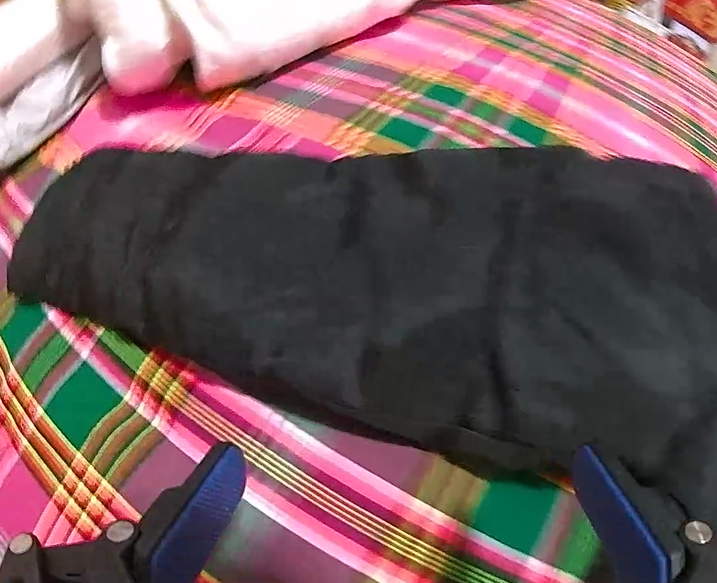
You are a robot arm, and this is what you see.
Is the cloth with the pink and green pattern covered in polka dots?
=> No, it has a plaid pattern of crossing stripes.
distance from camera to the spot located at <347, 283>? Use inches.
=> 6.2 in
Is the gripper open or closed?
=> The gripper is open, with its two fingers spread apart.
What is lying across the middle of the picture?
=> A folded piece of black fabric
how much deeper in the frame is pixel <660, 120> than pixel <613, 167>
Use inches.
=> 7.5 in
